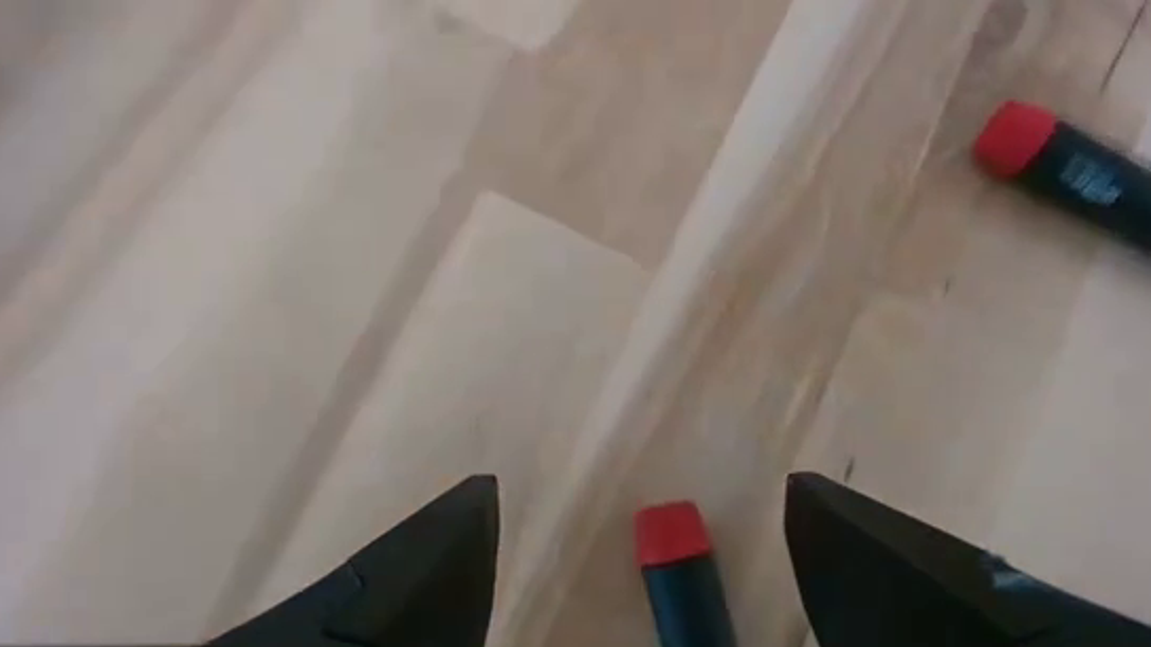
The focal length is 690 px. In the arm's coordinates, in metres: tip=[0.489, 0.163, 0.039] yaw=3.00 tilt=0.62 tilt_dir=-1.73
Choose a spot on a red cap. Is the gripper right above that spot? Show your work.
Red cap: at (1022, 125)
Where the gripper would land: (626, 515)
Gap right in the picture ≈ 0.087 m
Gap up in the picture ≈ 0.083 m
Picture right, in the arm's axes = (cos(yaw), sin(yaw)) = (cos(3.00), sin(3.00)) = (-0.990, 0.141)
Picture up, in the arm's axes = (-sin(yaw), cos(yaw)) = (-0.141, -0.990)
Move = gap right × picture right + gap up × picture up = 0.087 × (-0.990, 0.141) + 0.083 × (-0.141, -0.990) = (-0.098, -0.070) m
New position = tip + move = (0.489, 0.163) + (-0.098, -0.070) = (0.391, 0.093) m
Length of the move = √((-0.098)² + (-0.070)²) = 0.120 m
Lined up (within 0.02 m)? 0.120 ≥ 0.02, so no
